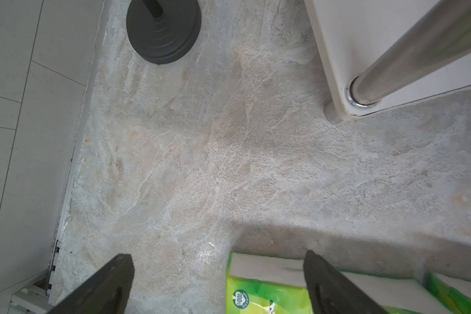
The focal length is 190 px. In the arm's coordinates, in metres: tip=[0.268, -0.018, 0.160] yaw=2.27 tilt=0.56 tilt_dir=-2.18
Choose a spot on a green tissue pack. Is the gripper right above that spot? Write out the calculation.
Green tissue pack: pixel (266, 295)
Where the gripper would land: (238, 203)
Error right in the image ≈ 0.029 m
Error up in the image ≈ -0.066 m
Image right, in the arm's axes = (cos(yaw), sin(yaw)) = (cos(2.27), sin(2.27)) = (-0.644, 0.765)
Image up, in the arm's axes = (-sin(yaw), cos(yaw)) = (-0.765, -0.644)
Move = error right * image right + error up * image up = 0.029 * (-0.644, 0.765) + (-0.066) * (-0.765, -0.644) = (0.032, 0.065) m
Target = tip + move = (0.268, -0.018) + (0.032, 0.065) = (0.300, 0.047) m
Length of the move = sqrt(0.032^2 + 0.065^2) = 0.072 m
Lined up (within 0.02 m)? 0.072 >= 0.02, so no
